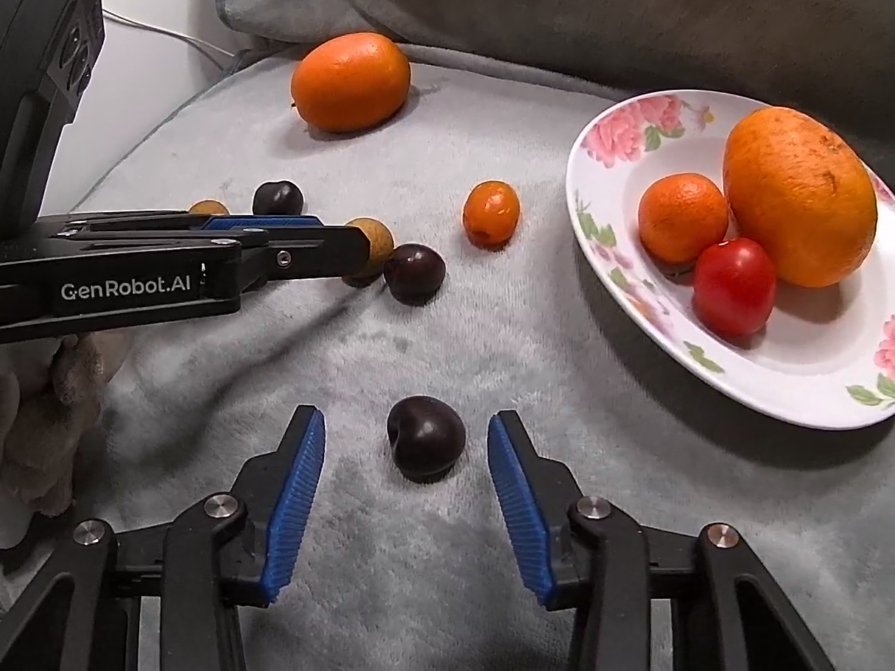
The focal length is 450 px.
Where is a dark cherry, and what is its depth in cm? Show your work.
Position in the image: (427, 436)
Endpoints: (389, 445), (465, 431)
Span in pixels = sqrt((465 - 389)^2 + (445 - 431)^2) = 77 px
Physical span ≈ 2.3 cm
Distance from the camera = focal length * physical span / span in pixels = 450 * 2.3 / 77 = 13.4 cm
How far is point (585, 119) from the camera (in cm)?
23.0
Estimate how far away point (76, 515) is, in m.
0.144
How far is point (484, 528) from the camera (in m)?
0.119
